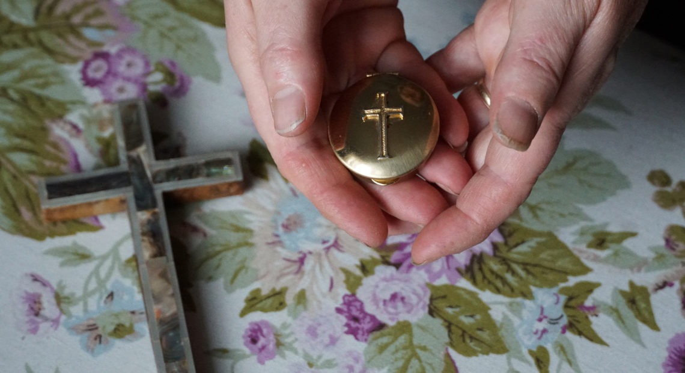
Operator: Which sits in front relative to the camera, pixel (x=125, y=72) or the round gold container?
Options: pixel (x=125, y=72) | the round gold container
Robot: the round gold container
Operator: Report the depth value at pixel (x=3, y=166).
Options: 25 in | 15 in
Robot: 15 in
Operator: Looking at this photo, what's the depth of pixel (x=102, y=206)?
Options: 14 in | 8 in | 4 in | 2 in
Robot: 14 in
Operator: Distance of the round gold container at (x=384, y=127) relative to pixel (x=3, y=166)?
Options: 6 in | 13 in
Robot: 6 in
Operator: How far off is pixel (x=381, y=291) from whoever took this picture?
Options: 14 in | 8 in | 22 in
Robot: 14 in
